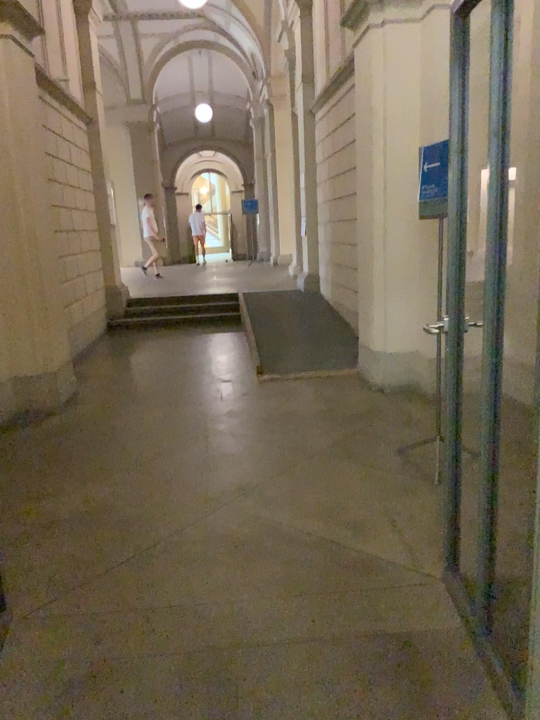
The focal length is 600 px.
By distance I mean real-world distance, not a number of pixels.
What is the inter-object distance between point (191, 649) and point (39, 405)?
340 cm

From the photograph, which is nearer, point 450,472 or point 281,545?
point 450,472

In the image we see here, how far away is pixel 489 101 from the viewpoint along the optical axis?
65.9 inches

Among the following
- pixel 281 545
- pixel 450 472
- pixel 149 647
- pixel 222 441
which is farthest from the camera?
pixel 222 441

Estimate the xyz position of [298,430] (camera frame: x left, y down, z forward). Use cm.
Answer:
(-19, 51, 421)

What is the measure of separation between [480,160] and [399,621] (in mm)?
1595

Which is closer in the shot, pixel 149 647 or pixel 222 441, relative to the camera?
pixel 149 647

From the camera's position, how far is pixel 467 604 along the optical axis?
2.19 m

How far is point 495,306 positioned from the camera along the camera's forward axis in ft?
5.74

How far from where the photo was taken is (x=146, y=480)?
11.4 feet

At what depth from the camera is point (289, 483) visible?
335 cm

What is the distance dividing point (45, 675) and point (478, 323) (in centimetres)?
180

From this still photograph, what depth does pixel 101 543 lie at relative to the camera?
9.17ft

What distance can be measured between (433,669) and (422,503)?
1.18 metres

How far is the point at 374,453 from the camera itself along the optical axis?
3744 millimetres

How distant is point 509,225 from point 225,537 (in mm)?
1874

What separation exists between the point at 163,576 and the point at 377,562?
0.90 meters

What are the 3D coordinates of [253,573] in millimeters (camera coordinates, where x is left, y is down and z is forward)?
(75, 898, 2494)

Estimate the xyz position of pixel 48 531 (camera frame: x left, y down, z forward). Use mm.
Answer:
(1089, 847, 2924)

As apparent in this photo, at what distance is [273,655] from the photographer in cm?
201

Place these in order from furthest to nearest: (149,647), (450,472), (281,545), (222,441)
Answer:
(222,441)
(281,545)
(450,472)
(149,647)

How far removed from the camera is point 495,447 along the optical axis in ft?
5.90
